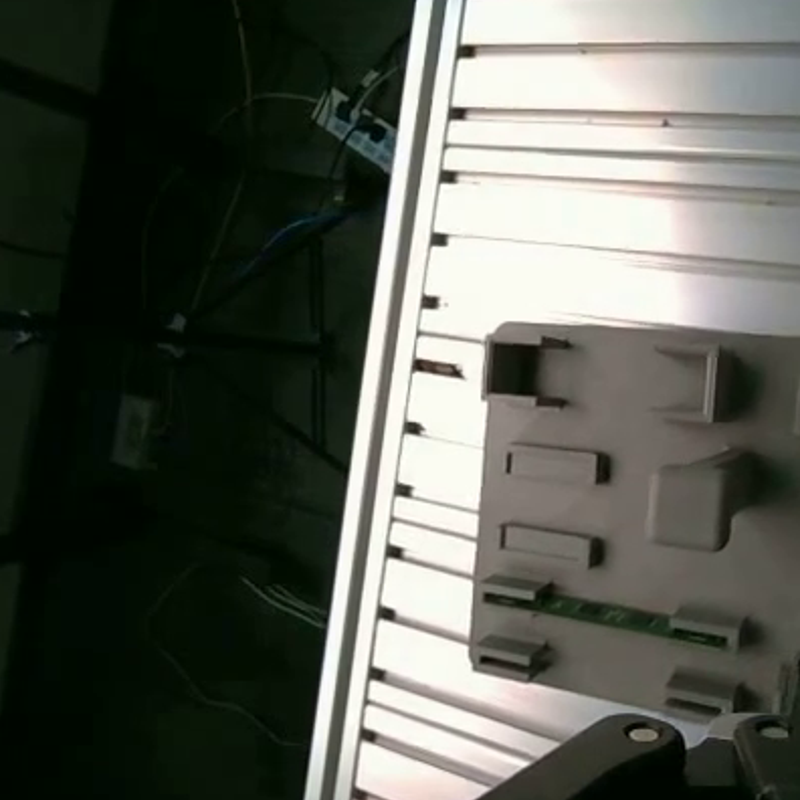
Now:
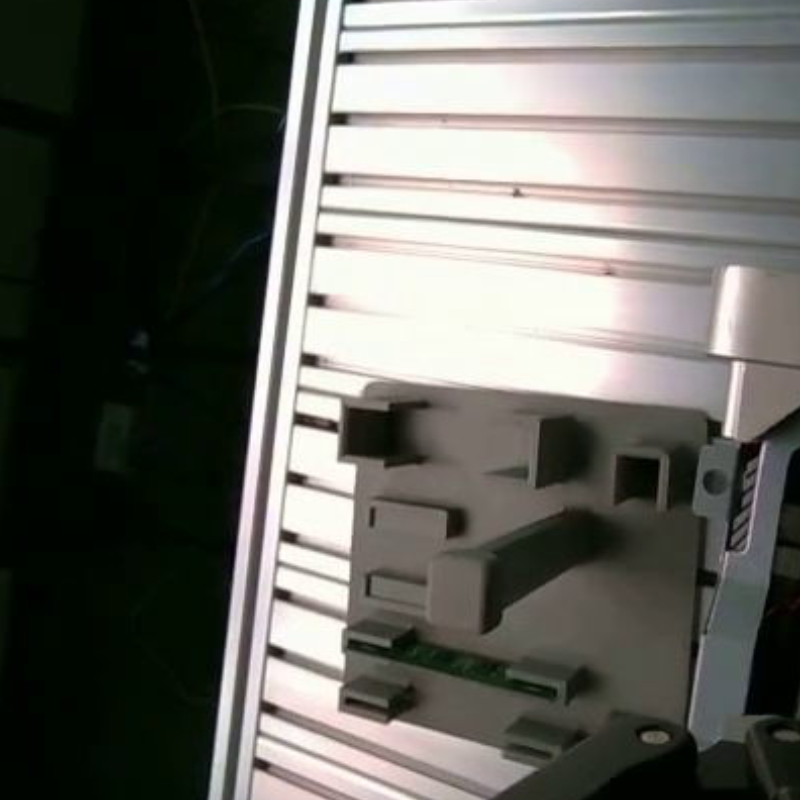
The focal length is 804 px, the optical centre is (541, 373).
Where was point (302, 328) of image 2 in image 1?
[423, 268]
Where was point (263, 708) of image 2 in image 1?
[372, 673]
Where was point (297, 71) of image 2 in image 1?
[423, 1]
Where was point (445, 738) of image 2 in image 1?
[581, 699]
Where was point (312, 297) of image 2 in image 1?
[435, 237]
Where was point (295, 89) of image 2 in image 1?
[420, 21]
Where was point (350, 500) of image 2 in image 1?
[476, 449]
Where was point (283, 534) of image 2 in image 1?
[398, 487]
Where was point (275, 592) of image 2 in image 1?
[388, 549]
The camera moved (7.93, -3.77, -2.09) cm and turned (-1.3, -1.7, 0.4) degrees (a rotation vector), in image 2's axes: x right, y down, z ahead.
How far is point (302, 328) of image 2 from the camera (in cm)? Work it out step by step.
Same point in image 1: (423, 268)
Lens distortion: small
With the camera's turn undone = (423, 268) rotated by (1.3, 1.7, -0.4) degrees = (446, 251)
Disparity in x = 446 - 302 = 144 px
Pixels from centre = 446 - 541 = -95 px
Depth = (focal length * move right - pixels from centre * move ahead) / disparity = (804 * 7.93 - (-95) * (-2.09)) / 144 = (6375.72 - 198.55) / 144 = 6177.17 / 144 = 42.9 cm
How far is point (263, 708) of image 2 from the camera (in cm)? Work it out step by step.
Same point in image 1: (372, 673)
Lens distortion: small
With the camera's turn undone = (372, 673) rotated by (1.3, 1.7, -0.4) degrees = (400, 652)
Disparity in x = 400 - 263 = 137 px
Pixels from centre = 400 - 541 = -141 px
Depth = (focal length * move right - pixels from centre * move ahead) / disparity = (804 * 7.93 - (-141) * (-2.09)) / 137 = (6375.72 - 294.69) / 137 = 6081.03 / 137 = 44.4 cm
